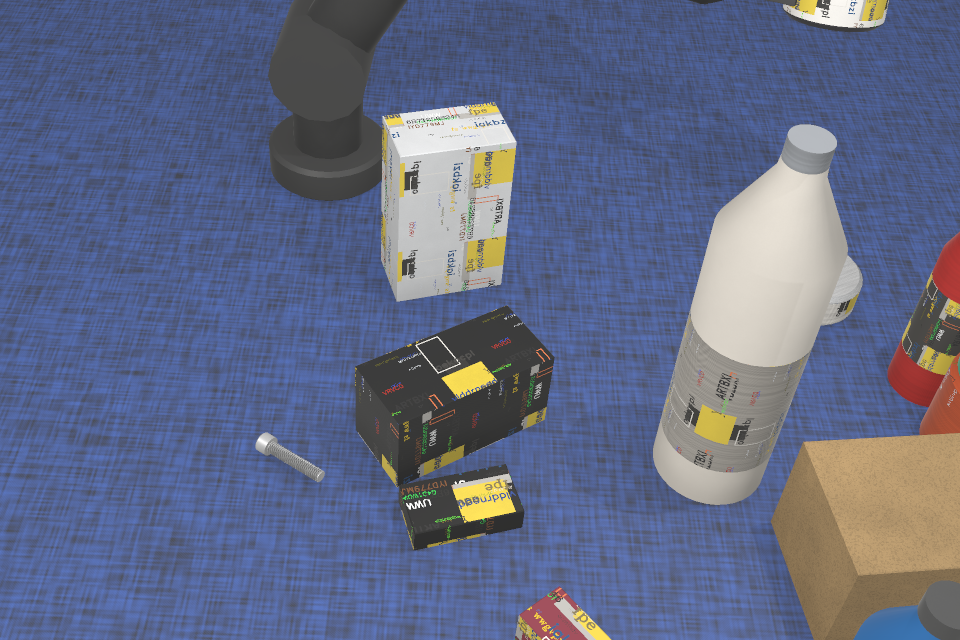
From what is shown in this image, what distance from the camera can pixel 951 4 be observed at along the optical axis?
1.491 m

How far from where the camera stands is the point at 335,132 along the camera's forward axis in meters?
1.094

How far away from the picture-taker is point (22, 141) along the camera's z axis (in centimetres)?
115.7

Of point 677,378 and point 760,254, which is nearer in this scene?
point 760,254

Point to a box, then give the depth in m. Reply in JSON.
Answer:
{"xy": [460, 506], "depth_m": 0.849}

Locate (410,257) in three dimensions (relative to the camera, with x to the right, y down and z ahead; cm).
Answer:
(-6.0, -5.4, 99.6)

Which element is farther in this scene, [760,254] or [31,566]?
[31,566]

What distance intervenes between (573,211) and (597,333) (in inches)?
6.62

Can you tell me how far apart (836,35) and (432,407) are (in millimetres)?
845

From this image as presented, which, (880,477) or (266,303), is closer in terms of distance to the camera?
(880,477)

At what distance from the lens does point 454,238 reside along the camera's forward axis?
0.996 meters

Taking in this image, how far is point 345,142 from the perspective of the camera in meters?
1.106

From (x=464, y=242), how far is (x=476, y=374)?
0.171 metres

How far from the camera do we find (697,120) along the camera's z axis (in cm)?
126.4

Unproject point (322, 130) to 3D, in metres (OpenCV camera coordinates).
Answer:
(-0.148, -0.178, 1.090)

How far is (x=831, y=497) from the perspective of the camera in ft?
2.568

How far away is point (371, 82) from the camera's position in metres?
1.274

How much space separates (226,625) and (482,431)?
239 mm
